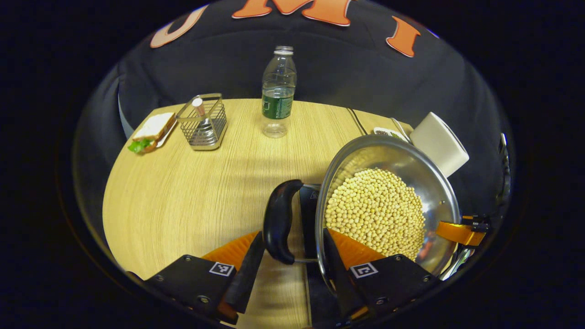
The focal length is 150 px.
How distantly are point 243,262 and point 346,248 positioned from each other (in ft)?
0.274

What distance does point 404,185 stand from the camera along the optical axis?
21.3 cm

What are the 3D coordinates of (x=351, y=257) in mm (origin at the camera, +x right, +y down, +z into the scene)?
(45, 79, 84)

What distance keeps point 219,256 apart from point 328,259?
0.290ft

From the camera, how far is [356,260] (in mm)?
79

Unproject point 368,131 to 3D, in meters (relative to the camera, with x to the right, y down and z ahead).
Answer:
(0.227, -0.118, 0.379)

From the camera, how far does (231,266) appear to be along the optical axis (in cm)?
6.8

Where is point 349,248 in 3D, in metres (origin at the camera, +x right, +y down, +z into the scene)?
(0.049, 0.079, 0.098)

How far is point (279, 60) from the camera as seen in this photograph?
17.5 centimetres

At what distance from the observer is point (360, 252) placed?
0.090m

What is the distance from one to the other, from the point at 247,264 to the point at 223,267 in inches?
0.75

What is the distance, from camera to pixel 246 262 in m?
0.081

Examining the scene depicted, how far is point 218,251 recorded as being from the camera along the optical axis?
9.1 cm

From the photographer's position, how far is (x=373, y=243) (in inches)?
6.23

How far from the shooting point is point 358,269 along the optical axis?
62 mm
